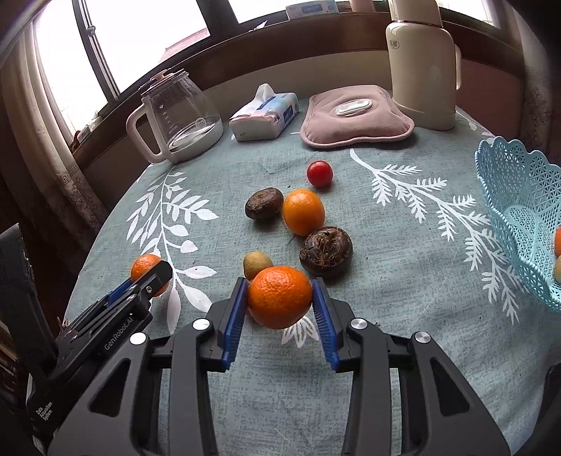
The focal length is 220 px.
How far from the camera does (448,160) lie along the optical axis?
0.202 m

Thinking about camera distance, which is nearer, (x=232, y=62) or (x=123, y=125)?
(x=232, y=62)

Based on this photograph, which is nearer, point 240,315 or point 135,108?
point 240,315

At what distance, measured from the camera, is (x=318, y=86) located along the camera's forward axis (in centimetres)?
45.8

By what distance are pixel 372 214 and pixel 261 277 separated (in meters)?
0.129

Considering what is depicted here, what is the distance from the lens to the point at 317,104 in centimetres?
35.5

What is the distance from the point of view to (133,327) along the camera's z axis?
0.311ft

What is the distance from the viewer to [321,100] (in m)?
0.358

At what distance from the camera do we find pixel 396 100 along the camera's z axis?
0.938 ft

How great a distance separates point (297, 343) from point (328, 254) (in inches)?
2.72

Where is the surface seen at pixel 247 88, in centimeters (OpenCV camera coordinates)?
(-8.2, -37.9, 48.1)

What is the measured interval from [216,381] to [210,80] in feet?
2.094

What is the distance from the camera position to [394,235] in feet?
0.550

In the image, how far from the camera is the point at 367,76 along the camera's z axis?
0.414 m

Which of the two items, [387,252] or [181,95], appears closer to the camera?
[387,252]

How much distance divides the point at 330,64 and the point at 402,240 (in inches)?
19.37

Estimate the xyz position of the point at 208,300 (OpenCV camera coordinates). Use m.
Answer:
(-0.063, 0.064, 0.183)

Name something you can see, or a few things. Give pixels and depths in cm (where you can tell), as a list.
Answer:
- light blue lattice basket (519, 196)
- cherry tomato (319, 173): 22.4 cm
- kiwi (258, 264)
